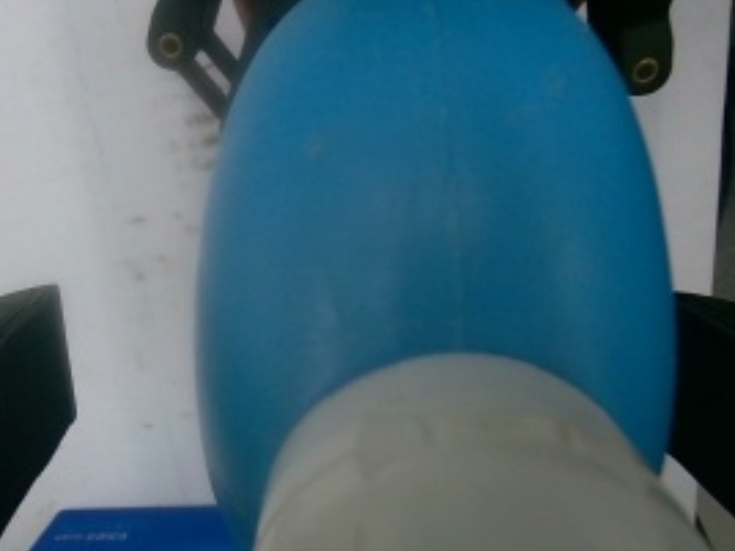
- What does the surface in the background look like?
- Whitish, with some dark smudges
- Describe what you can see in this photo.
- A rounded blue plastic container with a whitish cap fills most of the view, seen from very close. Dark gripper parts show at the left and right edges and in the top corners. Behind it is a whitish, slightly marked surface, with a flat-looking blue item at the bottom left.
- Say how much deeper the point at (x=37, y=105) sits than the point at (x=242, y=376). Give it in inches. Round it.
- approximately 8 inches
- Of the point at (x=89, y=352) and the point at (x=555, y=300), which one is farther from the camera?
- the point at (x=89, y=352)
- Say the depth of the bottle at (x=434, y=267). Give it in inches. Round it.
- approximately 3 inches
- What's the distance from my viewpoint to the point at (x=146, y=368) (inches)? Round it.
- approximately 13 inches
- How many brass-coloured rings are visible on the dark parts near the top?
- There are two brass-coloured rings.
